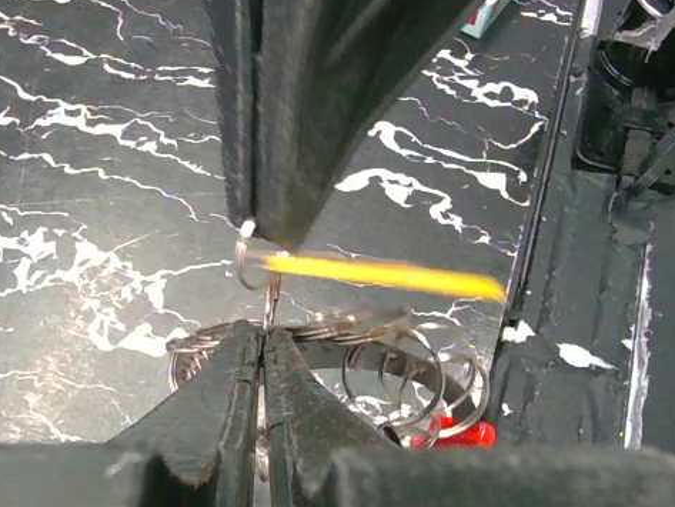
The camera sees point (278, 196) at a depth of 0.116 meters.
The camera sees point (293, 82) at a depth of 0.103 meters.
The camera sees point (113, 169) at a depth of 0.391 meters.
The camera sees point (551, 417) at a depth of 0.333 meters.
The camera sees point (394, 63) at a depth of 0.127 meters.
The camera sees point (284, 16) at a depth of 0.099 meters.
